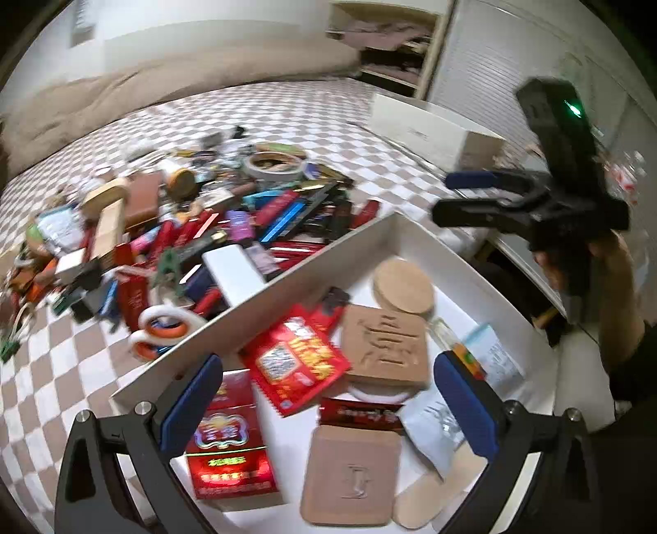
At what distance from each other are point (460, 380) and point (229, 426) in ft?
0.446

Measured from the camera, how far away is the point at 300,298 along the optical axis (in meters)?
0.218

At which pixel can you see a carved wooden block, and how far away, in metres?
(386, 345), 0.194 metres

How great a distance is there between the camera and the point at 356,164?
440mm

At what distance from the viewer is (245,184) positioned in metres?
0.320

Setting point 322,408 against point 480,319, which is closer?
point 322,408

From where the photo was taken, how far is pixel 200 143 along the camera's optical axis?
0.395 metres

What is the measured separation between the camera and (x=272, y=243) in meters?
0.273

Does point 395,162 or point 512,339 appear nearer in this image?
point 512,339

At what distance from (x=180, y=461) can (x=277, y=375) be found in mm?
105

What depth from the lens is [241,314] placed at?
16.9 cm

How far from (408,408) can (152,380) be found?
0.597 feet

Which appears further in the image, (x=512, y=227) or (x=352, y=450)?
(x=352, y=450)

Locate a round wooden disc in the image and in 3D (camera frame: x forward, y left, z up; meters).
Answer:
(405,288), at (0.244, -0.079, -0.006)

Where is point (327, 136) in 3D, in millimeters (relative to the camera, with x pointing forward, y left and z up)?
(526, -4, 344)

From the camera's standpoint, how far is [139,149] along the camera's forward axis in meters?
0.381

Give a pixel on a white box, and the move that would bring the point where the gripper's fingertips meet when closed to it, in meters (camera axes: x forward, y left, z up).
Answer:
[312, 263], offset (0.072, 0.011, 0.050)

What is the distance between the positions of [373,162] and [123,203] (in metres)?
0.446

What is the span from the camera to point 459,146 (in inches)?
16.87

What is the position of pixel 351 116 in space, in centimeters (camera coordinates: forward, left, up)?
(67.9, -8.1, 52.6)
